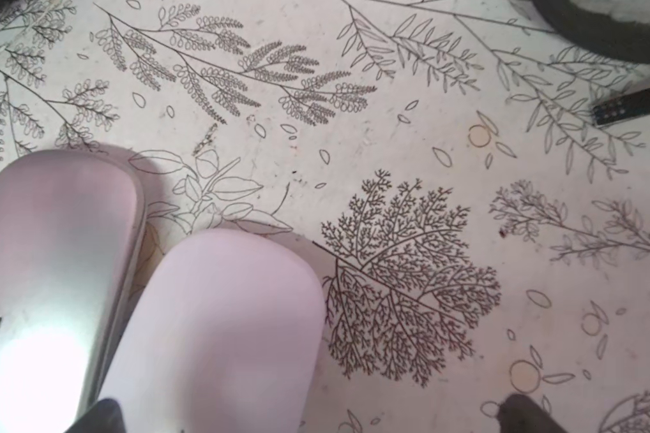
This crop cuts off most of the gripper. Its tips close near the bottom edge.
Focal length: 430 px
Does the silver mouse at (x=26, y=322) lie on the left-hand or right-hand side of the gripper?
left

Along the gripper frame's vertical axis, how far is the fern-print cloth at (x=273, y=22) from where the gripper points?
up by 6.7 cm

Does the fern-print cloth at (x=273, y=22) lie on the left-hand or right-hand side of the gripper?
left

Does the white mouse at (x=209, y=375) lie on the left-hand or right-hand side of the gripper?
left

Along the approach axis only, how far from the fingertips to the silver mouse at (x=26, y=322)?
3.6 cm

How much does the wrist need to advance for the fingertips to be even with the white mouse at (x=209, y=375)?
2.3 cm

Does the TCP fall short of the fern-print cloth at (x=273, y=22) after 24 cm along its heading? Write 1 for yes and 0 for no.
0

